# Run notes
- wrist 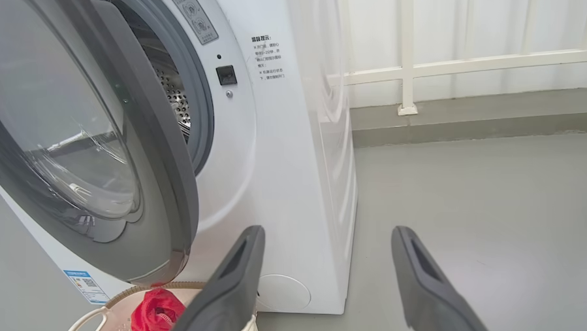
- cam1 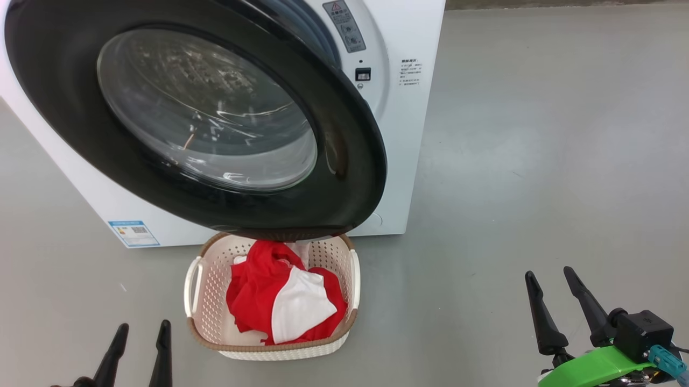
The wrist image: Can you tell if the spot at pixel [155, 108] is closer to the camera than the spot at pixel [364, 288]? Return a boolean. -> True
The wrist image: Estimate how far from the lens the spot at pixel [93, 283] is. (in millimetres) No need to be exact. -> About 697 mm.
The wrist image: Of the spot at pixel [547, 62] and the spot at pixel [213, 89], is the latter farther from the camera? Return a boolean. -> False
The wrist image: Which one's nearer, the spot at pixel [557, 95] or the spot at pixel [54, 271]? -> The spot at pixel [54, 271].
